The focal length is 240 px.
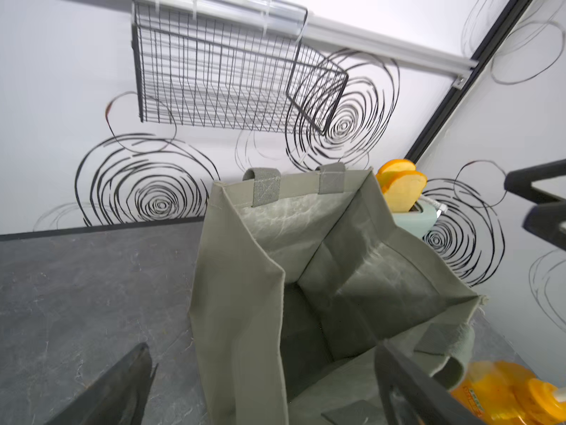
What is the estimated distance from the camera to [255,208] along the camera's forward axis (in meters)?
0.271

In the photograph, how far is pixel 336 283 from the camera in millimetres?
399

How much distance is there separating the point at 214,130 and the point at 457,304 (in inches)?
19.18

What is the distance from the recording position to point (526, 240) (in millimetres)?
615

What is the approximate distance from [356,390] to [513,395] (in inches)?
8.65

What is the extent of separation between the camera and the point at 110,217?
0.522 m

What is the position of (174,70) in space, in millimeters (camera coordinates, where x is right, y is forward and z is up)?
(-184, 386, 224)

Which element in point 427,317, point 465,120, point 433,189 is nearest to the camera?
point 427,317

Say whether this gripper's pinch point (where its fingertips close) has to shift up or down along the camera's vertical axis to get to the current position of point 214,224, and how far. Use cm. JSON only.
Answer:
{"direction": "up", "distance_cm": 3.9}

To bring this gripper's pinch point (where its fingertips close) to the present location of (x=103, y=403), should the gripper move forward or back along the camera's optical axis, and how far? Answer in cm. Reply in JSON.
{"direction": "back", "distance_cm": 3.3}

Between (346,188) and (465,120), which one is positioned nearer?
(346,188)

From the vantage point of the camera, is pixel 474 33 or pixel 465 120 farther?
pixel 465 120

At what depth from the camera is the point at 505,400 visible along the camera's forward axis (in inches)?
11.27

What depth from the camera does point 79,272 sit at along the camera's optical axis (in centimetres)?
41.3

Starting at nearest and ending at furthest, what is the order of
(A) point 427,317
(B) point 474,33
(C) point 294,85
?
(A) point 427,317 → (C) point 294,85 → (B) point 474,33

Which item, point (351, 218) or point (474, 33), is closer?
point (351, 218)

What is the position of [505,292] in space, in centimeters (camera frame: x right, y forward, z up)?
(56.0, 65.4, -19.0)

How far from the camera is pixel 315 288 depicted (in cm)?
46.2

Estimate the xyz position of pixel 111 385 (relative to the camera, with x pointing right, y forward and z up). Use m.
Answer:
(-0.051, 0.066, -0.048)

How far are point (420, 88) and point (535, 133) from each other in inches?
10.24

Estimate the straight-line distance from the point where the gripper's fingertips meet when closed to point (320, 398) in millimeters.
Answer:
146

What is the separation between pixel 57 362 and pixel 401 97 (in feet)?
2.876

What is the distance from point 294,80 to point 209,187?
12.07 inches

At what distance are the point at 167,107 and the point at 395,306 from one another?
0.489 metres

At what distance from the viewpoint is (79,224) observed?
0.499 m

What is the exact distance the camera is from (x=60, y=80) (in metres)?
0.346

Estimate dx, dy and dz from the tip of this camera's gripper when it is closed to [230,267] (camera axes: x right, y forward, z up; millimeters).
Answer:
(-47, 150, -3)
